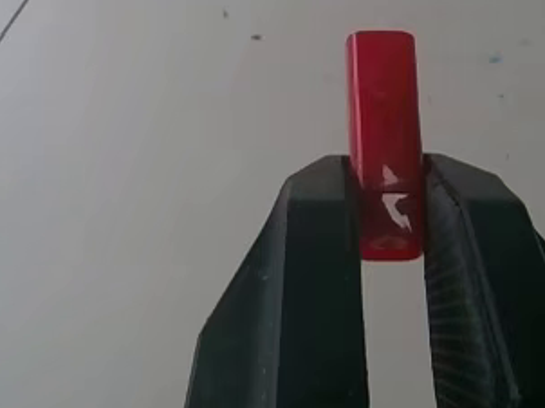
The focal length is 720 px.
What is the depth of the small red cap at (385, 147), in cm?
10.6
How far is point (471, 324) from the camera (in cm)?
6.9
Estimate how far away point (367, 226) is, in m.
0.09
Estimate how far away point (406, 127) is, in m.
0.10
